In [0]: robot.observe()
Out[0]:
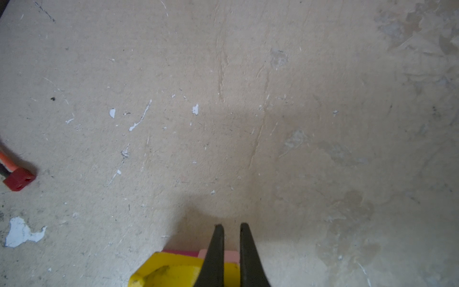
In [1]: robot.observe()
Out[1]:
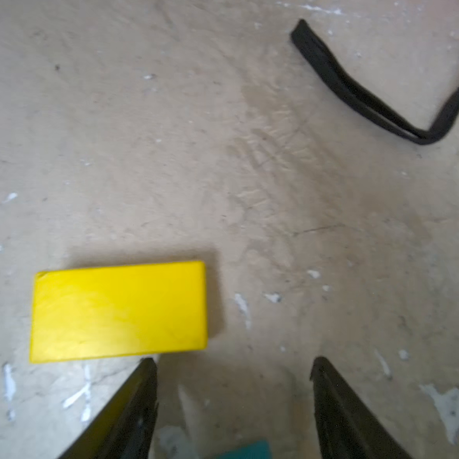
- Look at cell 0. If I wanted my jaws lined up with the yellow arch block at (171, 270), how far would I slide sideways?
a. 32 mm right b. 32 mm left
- b.
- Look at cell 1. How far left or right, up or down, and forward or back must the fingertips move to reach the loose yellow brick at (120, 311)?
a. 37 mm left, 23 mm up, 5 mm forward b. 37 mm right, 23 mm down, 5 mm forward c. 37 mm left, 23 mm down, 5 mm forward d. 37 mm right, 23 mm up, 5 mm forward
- a.
